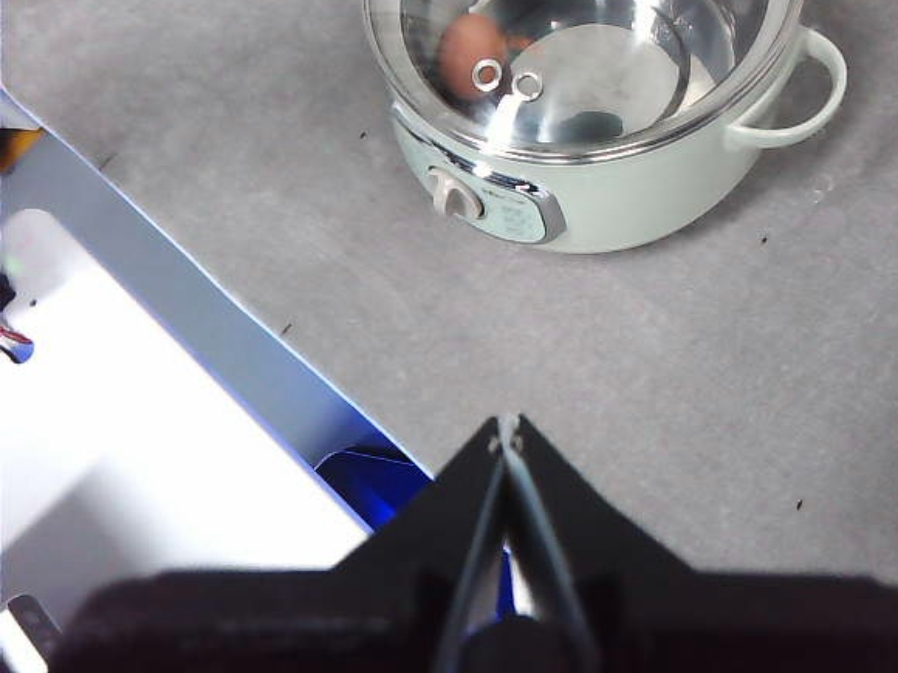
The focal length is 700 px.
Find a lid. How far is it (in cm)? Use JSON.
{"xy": [599, 62], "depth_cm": 48.1}
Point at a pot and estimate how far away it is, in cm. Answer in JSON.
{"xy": [579, 109], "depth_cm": 46.8}
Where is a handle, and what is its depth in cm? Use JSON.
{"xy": [816, 47], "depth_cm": 36.3}
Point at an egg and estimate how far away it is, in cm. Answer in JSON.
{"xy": [472, 39], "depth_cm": 44.3}
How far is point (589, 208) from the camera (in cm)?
38.4
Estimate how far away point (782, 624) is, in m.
0.053
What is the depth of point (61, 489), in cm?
47.2
